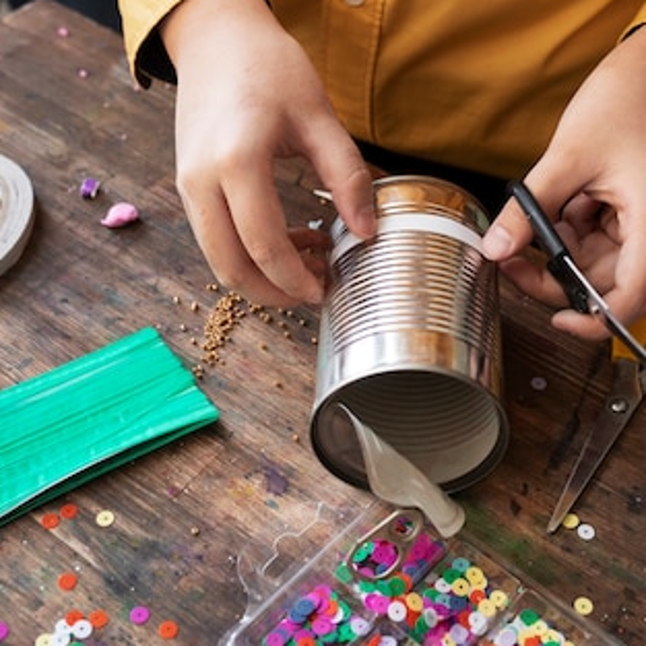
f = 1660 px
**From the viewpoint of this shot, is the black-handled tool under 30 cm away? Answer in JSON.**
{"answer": false}

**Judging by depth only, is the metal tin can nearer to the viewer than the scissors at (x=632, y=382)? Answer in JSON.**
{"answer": true}

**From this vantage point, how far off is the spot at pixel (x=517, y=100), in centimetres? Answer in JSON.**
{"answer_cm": 83}

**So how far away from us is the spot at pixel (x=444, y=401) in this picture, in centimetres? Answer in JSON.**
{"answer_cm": 66}

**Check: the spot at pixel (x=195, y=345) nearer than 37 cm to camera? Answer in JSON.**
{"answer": false}

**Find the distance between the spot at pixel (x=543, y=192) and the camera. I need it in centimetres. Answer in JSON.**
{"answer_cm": 65}

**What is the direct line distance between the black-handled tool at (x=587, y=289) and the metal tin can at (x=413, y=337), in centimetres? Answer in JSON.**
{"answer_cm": 8}

